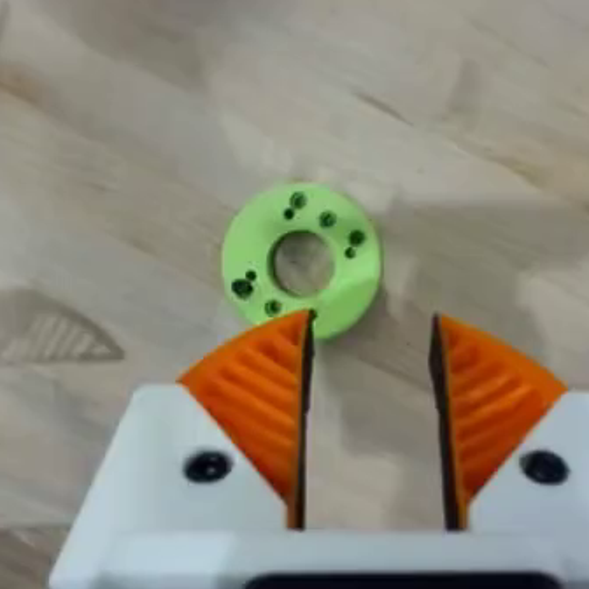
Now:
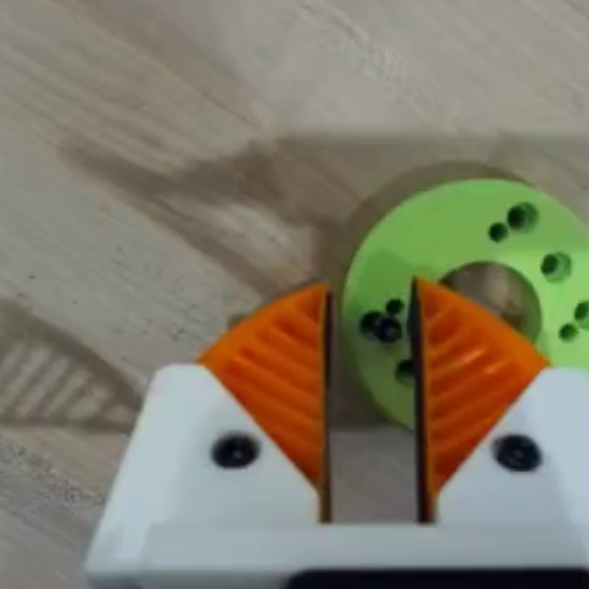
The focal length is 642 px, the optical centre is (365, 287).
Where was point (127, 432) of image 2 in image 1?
[106, 359]
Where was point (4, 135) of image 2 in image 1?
[18, 197]
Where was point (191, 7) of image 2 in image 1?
[111, 111]
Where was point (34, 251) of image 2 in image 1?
[42, 260]
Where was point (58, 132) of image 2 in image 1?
[47, 191]
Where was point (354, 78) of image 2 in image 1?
[208, 135]
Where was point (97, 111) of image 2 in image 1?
[67, 176]
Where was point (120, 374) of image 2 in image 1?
[98, 325]
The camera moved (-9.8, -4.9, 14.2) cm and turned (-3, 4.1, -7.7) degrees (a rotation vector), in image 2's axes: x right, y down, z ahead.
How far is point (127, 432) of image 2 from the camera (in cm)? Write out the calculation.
Match in image 1: (106, 359)
Lens distortion: small
Corrected for the turn = (106, 359) rotated by (3, -4.1, 7.7) degrees = (47, 288)
Shift in y = 288 - 432 = -144 px
Pixels from centre = 288 - 287 = 1 px
Depth = (focal length × move down - pixels from centre × move ahead) / shift = (642 × (-4.9) - 1 × 14.2) / (-144) = (-3145.8 - 14.2) / (-144) = -3160 / (-144) = 21.9 cm
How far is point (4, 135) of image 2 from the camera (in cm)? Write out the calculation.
Match in image 1: (18, 197)
Lens distortion: small
Corrected for the turn = (18, 197) rotated by (3, -4.1, 7.7) degrees = (-29, 106)
Shift in x = -29 - 4 = -33 px
Pixels from centre = -29 - 365 = -394 px
Depth = (focal length × move right - pixels from centre × move ahead) / shift = (642 × (-9.8) - (-394) × 14.2) / (-33) = (-6291.6 - (-5594.8)) / (-33) = -696.8 / (-33) = 21.1 cm
